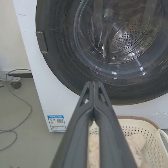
Q: Measure the spot at pixel x=98, y=66 to the white washing machine at x=50, y=103, straight line.
A: About 244 mm.
Q: Tell me the distance from the viewpoint to the plush toy at x=136, y=143.
A: About 525 mm.
Q: What distance is the white washing machine at x=50, y=103 from the camera at?
A: About 574 mm.
Q: How far apart, point to point, are the washing machine door at x=127, y=35 and the plush toy at x=136, y=143?
A: About 407 mm.
Q: Estimate how far the spot at pixel x=24, y=68 lies from the spot at pixel x=127, y=91 in the physical scene.
A: About 917 mm.
Q: How far off is the spot at pixel x=165, y=112 from the spot at pixel x=109, y=22?
A: About 446 mm.
Q: Measured from the camera, is the spot at pixel x=109, y=22 farther than the spot at pixel x=24, y=68? Yes or no?
A: No.
